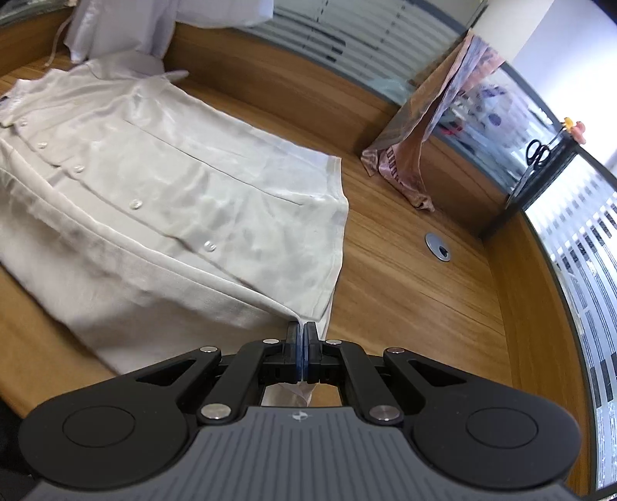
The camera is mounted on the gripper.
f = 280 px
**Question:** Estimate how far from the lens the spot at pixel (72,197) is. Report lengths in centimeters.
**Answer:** Somewhere near 22.7 cm.

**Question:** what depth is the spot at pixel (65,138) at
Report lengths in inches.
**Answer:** About 10.3 in from the camera.

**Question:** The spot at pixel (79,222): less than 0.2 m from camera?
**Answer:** yes

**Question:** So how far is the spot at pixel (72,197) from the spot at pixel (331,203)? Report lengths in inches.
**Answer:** ~11.9 in

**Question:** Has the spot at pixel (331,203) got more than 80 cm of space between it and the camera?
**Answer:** no

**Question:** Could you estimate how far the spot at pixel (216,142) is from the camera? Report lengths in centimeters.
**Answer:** Approximately 37.6 cm.

